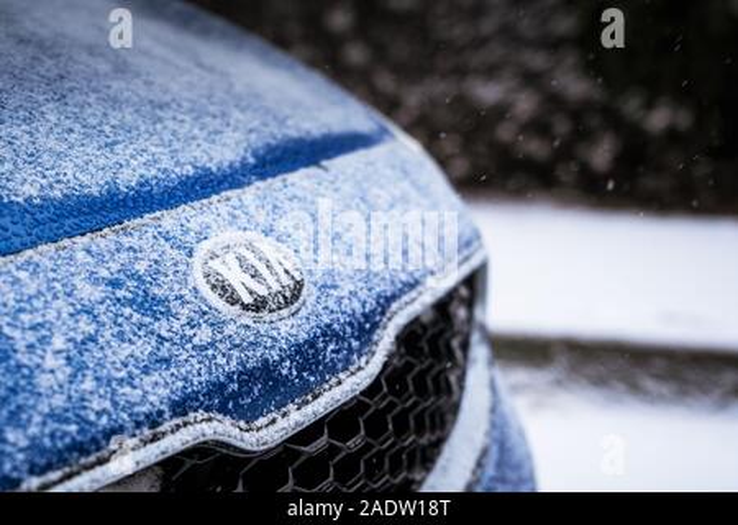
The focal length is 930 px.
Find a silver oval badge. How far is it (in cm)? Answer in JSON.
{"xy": [250, 276], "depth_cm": 84.3}
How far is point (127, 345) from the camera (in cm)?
76.1
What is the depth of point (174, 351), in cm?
77.7
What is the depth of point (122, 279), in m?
0.790
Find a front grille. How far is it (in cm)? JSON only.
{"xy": [355, 427], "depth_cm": 92.3}
